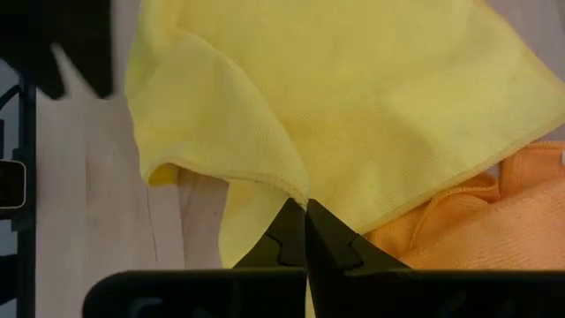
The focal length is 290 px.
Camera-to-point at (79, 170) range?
26.3 centimeters

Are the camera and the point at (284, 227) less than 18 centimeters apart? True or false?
true

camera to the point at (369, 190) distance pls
19.5 centimeters

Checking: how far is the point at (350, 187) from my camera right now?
19.8 centimeters

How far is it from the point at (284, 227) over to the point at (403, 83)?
16.7 centimeters

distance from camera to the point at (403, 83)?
20.3 centimeters

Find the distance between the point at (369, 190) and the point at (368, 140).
3.5 centimeters

